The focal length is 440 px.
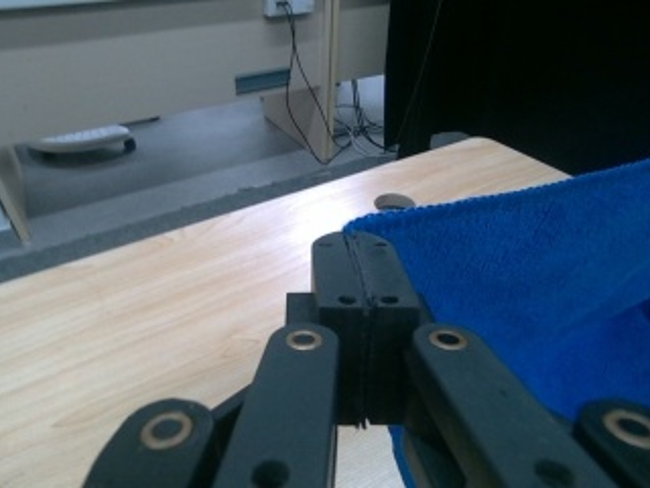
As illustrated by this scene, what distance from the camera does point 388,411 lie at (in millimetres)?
83

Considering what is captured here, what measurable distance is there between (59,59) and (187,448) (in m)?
1.44

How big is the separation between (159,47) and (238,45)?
10.33 inches

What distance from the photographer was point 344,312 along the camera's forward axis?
0.262ft

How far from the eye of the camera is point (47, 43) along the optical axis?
3.758ft

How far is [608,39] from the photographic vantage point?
1172mm

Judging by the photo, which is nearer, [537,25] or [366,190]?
[366,190]

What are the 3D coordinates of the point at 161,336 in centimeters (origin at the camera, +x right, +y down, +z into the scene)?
(-13.7, 7.7, 36.1)

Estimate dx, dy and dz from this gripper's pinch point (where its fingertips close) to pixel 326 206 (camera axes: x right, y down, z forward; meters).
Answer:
(-0.003, -0.052, 0.412)

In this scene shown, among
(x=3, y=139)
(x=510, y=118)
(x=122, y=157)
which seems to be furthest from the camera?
(x=122, y=157)

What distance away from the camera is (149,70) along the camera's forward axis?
133.0 cm

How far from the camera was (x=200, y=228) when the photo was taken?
1.577 ft

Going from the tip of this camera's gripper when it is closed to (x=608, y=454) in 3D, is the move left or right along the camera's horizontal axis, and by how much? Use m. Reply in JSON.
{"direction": "right", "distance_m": 0.029}

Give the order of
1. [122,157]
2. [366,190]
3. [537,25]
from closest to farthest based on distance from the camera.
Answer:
[366,190] < [537,25] < [122,157]

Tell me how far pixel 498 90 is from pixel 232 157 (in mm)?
1042

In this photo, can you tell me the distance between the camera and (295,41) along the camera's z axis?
1.55m

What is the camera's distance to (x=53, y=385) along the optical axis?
1.047 feet

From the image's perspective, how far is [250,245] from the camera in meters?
0.46

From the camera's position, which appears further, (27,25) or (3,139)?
(3,139)

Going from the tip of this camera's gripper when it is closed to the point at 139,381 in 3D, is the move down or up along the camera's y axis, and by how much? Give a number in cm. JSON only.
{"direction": "down", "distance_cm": 9.6}

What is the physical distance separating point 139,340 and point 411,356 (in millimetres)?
335

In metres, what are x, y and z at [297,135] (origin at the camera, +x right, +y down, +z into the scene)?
(-0.125, -0.487, 1.975)

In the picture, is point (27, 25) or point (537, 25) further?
point (537, 25)

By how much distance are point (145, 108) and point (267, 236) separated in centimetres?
113.6

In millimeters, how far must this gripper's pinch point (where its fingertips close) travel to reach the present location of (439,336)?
43

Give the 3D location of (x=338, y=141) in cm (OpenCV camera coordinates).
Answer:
(5.7, -46.1, 198.6)

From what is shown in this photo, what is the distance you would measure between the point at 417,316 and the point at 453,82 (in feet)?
5.48
